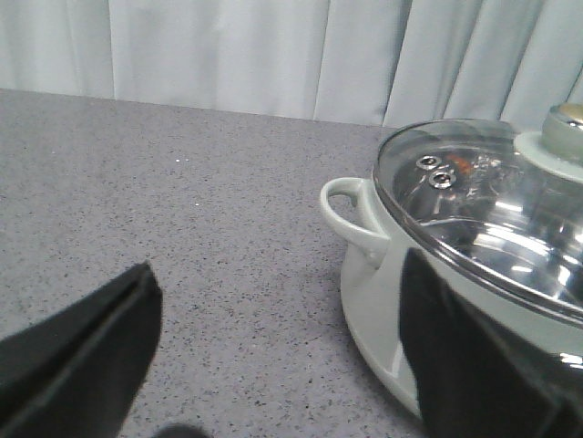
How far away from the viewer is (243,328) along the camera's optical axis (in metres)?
0.357

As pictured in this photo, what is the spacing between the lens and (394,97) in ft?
2.324

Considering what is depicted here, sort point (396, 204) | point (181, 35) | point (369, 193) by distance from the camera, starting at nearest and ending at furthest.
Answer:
1. point (396, 204)
2. point (369, 193)
3. point (181, 35)

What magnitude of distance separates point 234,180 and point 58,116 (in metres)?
0.304

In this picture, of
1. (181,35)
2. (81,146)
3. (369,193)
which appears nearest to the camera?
(369,193)

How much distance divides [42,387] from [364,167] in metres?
0.574

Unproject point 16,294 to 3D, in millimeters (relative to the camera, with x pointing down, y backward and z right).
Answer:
(77, -364, -222)

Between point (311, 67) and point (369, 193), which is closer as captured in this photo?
point (369, 193)

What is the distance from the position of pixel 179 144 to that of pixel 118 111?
0.146 m

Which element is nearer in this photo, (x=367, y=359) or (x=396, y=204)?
(x=396, y=204)

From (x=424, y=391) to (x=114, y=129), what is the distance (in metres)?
0.626

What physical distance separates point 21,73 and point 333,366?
66.5 centimetres

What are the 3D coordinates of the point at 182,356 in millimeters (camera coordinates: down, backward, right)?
(115, -329, -80)

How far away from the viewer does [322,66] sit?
68.2 cm

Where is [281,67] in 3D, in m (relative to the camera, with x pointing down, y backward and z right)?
(-0.201, -0.688, -0.017)

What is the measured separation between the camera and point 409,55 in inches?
26.37

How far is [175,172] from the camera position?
55.4 centimetres

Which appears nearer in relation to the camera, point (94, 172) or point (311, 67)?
point (94, 172)

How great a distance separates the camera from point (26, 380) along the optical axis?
0.065 meters

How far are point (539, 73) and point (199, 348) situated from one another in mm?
650

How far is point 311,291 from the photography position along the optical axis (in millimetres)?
401

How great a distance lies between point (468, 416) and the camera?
83 mm

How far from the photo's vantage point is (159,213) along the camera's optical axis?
0.480 meters
